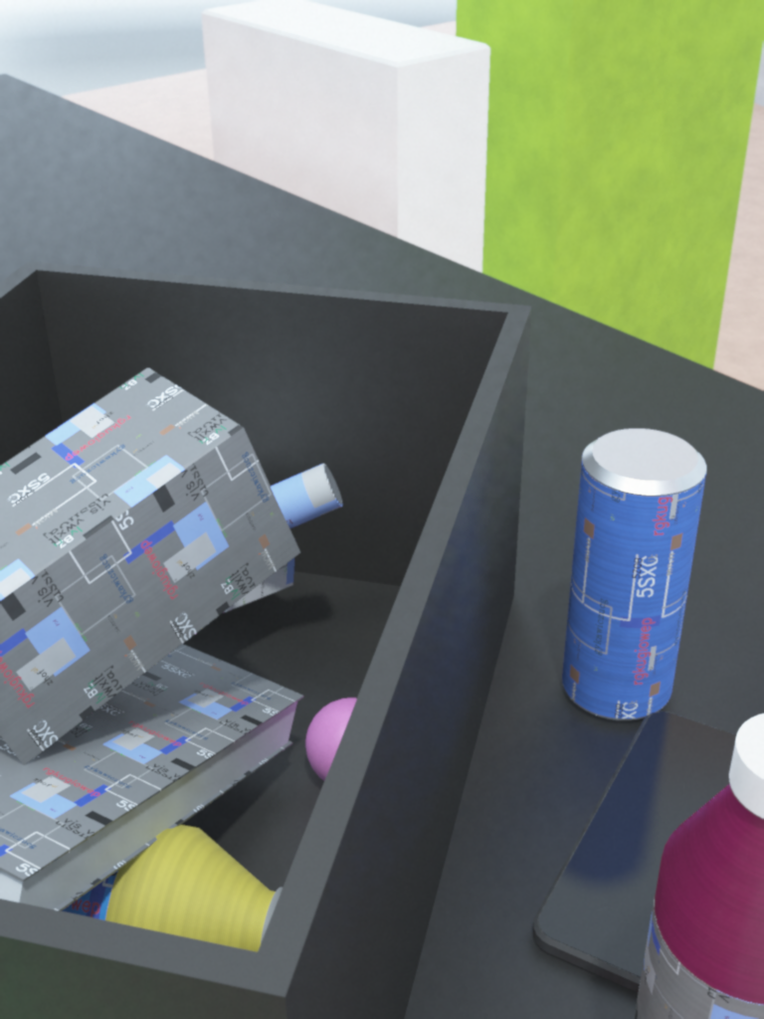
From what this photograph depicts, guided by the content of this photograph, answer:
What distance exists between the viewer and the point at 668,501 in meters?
0.512

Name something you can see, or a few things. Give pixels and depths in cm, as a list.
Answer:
- can (631, 571): 53.1 cm

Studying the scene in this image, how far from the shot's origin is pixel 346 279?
3.428 feet

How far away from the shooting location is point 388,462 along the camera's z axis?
0.629 m

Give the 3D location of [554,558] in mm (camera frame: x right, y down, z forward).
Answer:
(98, 28, 696)

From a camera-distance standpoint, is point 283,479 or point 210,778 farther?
point 283,479

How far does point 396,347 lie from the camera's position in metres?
0.593

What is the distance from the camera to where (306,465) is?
0.642 metres

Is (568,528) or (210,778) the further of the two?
(568,528)

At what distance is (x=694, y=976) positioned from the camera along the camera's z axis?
1.140 ft

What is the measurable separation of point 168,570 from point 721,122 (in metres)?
1.501

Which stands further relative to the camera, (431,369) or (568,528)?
(568,528)

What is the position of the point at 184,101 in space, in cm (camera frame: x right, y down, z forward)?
(-79.1, -163.5, 489.4)

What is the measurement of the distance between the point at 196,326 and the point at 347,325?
79mm

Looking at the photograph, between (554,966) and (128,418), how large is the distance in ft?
0.865

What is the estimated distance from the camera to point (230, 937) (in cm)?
43.1

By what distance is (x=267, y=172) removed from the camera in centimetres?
160.2

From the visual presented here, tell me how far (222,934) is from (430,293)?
68.1 cm
